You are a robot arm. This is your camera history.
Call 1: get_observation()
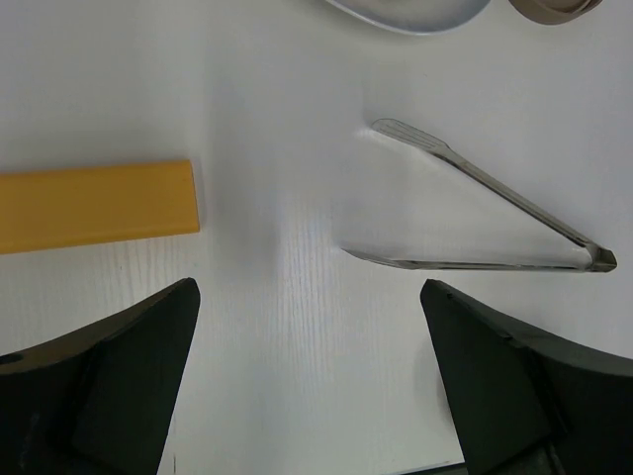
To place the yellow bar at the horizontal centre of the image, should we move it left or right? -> right
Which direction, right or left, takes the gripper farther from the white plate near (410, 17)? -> left
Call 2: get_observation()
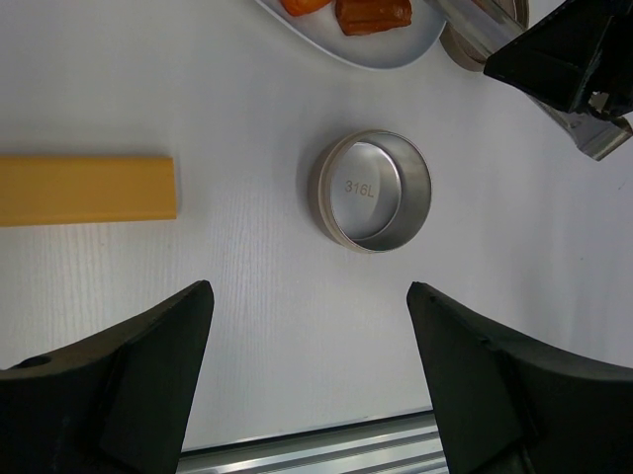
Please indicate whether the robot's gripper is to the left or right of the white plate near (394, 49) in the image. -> left
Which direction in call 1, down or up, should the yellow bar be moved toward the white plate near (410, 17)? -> up
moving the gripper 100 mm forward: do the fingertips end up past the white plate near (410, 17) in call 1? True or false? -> false
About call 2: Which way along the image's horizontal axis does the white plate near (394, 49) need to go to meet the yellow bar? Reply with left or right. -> left
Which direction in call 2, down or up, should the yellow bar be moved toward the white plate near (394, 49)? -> up
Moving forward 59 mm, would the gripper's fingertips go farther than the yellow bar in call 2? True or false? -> false
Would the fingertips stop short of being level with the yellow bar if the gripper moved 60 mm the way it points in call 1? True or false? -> true
